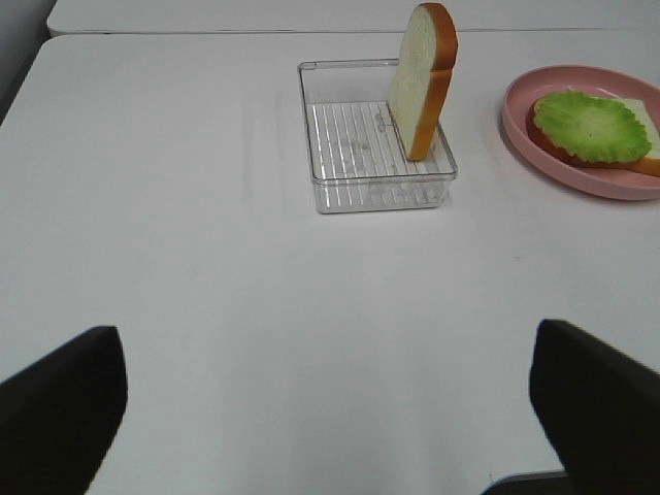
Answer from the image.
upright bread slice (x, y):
(x=425, y=77)
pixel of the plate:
(x=519, y=127)
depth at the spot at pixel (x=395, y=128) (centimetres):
57.0
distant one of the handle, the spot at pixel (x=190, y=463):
no handle in view
